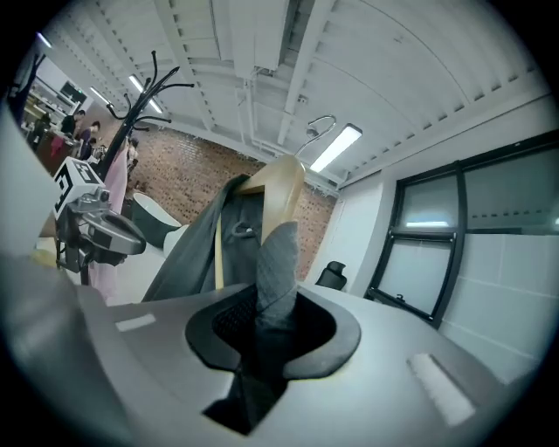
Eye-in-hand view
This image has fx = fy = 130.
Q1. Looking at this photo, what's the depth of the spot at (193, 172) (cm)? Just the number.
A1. 252.5

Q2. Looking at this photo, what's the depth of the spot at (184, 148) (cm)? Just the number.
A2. 250.7

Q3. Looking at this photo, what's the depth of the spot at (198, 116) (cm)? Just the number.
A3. 236.8

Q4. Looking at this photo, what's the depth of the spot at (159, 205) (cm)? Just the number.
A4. 238.4

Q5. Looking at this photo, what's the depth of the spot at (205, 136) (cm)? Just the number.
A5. 254.2

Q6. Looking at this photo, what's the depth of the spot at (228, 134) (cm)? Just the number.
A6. 264.2

